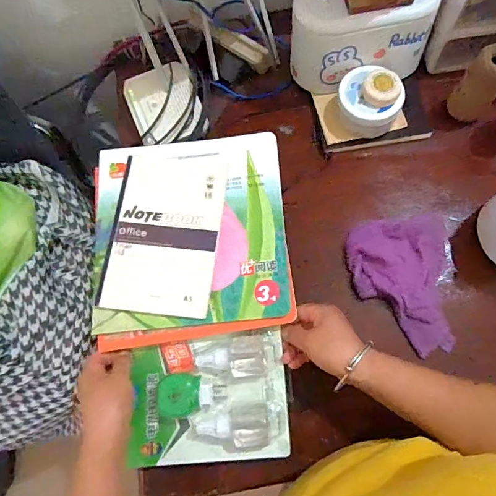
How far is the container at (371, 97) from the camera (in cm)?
59.7
